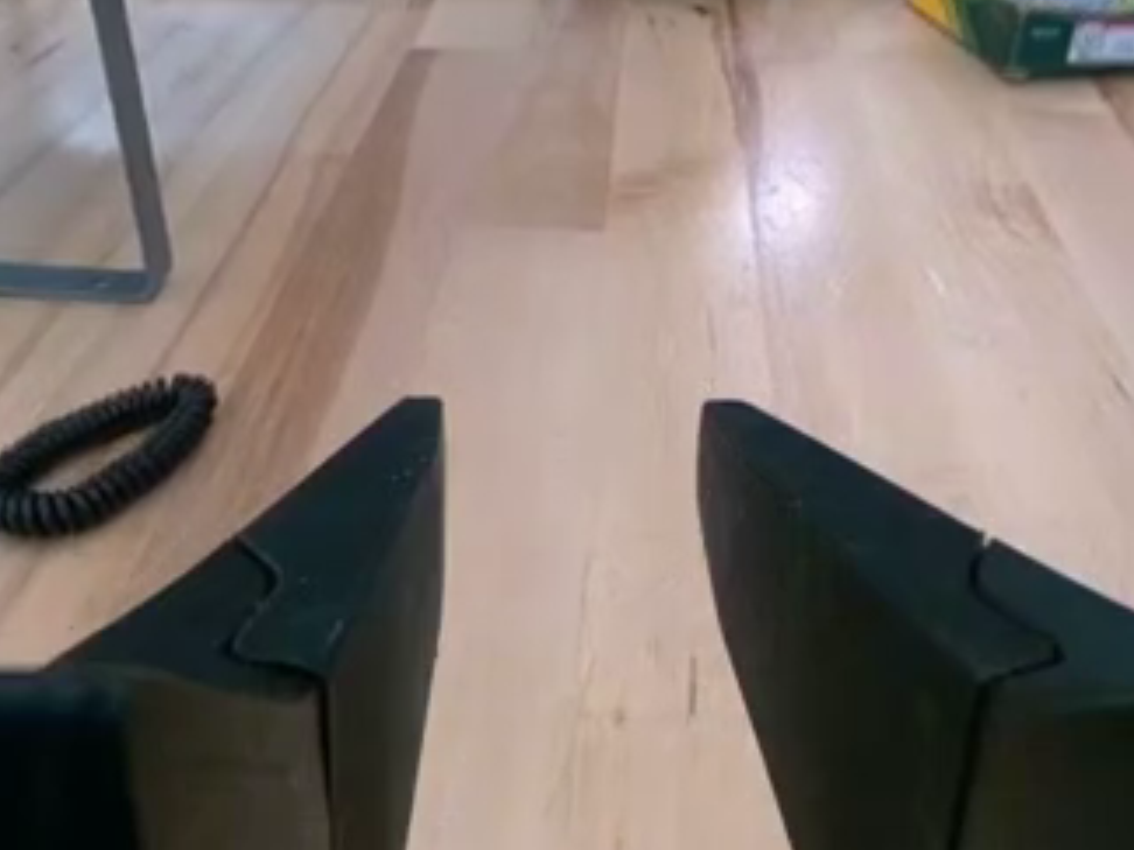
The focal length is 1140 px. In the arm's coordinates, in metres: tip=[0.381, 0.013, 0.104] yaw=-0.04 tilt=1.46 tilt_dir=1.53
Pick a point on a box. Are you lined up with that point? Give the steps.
Box: at (1062, 19)
Where the gripper would land if lowered straight down: below the picture
Error right in the picture ≈ 0.215 m
Error up in the picture ≈ 0.344 m
Picture right, in the arm's axes = (cos(yaw), sin(yaw)) = (cos(-0.04), sin(-0.04)) = (0.999, -0.040)
Picture up, in the arm's axes = (-sin(yaw), cos(yaw)) = (0.040, 0.999)
Move = error right × picture right + error up × picture up = 0.215 × (0.999, -0.040) + 0.344 × (0.040, 0.999) = (0.229, 0.335) m
New position = tip + move = (0.381, 0.013) + (0.229, 0.335) = (0.610, 0.348) m
Distance to move = √(0.229² + 0.335²) = 0.406 m
Lined up (within 0.02 m)? 0.406 ≥ 0.02, so no
